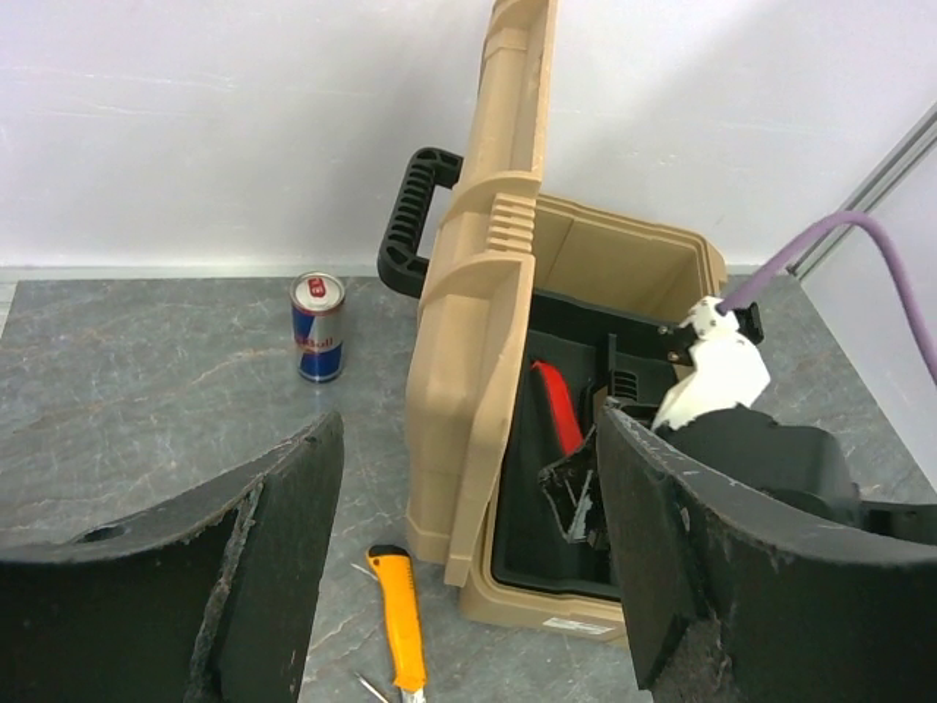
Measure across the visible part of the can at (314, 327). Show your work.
Real span ≈ 4.6 cm
Endpoints: (293, 327), (340, 327)
Span in the image = 340 − 293 = 47 px
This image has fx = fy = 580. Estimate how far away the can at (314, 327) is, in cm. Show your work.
Depth = focal length × real span / span in the image = 580 × 4.6 / 47 = 56.8 cm
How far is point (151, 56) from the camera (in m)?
0.524
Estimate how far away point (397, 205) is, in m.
0.411
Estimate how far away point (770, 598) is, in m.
0.063
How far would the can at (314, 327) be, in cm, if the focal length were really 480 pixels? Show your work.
Depth = focal length × real span / span in the image = 480 × 4.6 / 47 = 47.0 cm
